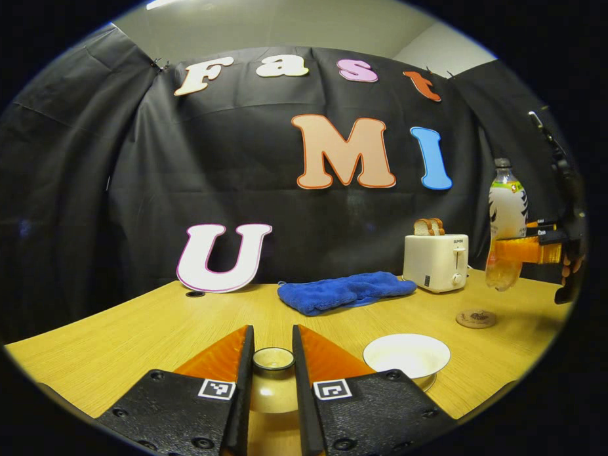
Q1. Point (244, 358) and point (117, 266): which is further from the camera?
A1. point (117, 266)

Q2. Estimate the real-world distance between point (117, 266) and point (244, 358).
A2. about 793 mm

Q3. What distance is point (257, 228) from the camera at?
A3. about 662 mm

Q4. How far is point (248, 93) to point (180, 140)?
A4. about 334 mm

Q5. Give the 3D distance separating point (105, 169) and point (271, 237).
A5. about 686 mm

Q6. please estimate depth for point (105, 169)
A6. about 474 mm

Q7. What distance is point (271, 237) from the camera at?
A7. about 659 mm

